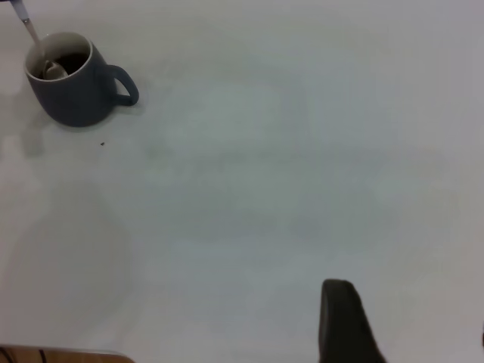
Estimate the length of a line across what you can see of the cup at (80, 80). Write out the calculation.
Actual span ≈ 11.7 cm
Edge pixels: (57, 33), (100, 120)
Span in the image = sqrt((100 - 57)^2 + (120 - 33)^2) = 97 px
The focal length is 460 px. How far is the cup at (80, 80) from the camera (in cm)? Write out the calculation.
Distance = focal length * actual span / span in the image = 460 * 11.7 / 97 = 55.5 cm
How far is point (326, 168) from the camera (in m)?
0.554
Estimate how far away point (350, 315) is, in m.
0.104
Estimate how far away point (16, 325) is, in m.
0.470
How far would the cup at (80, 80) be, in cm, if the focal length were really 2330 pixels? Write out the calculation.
Distance = focal length * actual span / span in the image = 2330 * 11.7 / 97 = 281.0 cm
